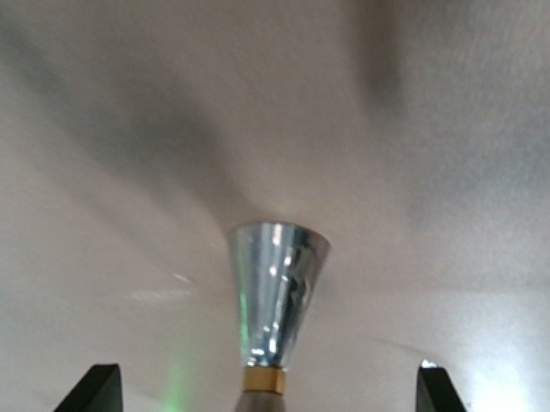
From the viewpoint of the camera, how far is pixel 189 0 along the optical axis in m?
0.116

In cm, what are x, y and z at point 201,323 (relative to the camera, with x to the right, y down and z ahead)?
(-4.1, 6.6, 32.6)

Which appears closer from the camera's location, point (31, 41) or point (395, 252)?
point (31, 41)

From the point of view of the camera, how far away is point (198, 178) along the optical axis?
181 mm

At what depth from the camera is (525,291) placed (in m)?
0.235

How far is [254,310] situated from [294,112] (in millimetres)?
88

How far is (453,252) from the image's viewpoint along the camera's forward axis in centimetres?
21.0

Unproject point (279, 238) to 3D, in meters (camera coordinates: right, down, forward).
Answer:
(0.002, 0.011, 0.204)

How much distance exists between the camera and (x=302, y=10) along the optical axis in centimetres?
11.5

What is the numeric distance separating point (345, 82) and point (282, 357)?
0.363ft

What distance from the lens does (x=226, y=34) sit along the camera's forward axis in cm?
12.3

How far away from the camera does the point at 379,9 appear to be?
112 millimetres

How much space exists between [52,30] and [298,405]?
48.3 centimetres

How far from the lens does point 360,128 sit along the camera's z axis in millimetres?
148

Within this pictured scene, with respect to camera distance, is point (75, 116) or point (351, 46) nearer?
point (351, 46)

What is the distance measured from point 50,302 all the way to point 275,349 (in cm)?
17.0

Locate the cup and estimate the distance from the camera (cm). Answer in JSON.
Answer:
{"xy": [272, 318], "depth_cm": 20.4}

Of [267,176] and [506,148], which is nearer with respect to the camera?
[506,148]
